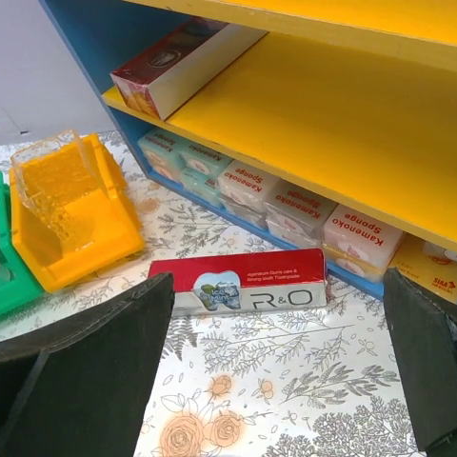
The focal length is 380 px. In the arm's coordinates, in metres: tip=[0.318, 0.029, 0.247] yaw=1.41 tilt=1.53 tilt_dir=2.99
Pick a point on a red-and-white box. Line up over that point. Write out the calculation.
Red-and-white box: at (277, 280)
Where the gripper would land: (318, 411)
Offset right in the picture ≈ -0.030 m
Offset up in the picture ≈ 0.109 m
Picture right, in the arm's axes = (cos(yaw), sin(yaw)) = (cos(1.41), sin(1.41)) = (0.160, 0.987)
Picture up, in the arm's axes = (-sin(yaw), cos(yaw)) = (-0.987, 0.160)
Move = offset right * picture right + offset up * picture up = -0.030 * (0.160, 0.987) + 0.109 * (-0.987, 0.160) = (-0.112, -0.012) m
Goal = tip + move = (0.318, 0.029) + (-0.112, -0.012) = (0.206, 0.017) m
Distance to move = sqrt((-0.112)^2 + (-0.012)^2) = 0.113 m
Already lined up (within 0.02 m)? 0.113 >= 0.02, so no
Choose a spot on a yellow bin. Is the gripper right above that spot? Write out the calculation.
Yellow bin: at (55, 223)
Where the gripper would land: (318, 411)
Offset right in the picture ≈ -0.294 m
Offset up in the picture ≈ 0.200 m
Picture right, in the arm's axes = (cos(yaw), sin(yaw)) = (cos(1.41), sin(1.41)) = (0.160, 0.987)
Picture up, in the arm's axes = (-sin(yaw), cos(yaw)) = (-0.987, 0.160)
Move = offset right * picture right + offset up * picture up = -0.294 * (0.160, 0.987) + 0.200 * (-0.987, 0.160) = (-0.244, -0.258) m
Goal = tip + move = (0.318, 0.029) + (-0.244, -0.258) = (0.074, -0.229) m
Distance to move = sqrt((-0.244)^2 + (-0.258)^2) = 0.355 m
Lined up (within 0.02 m)? 0.355 >= 0.02, so no
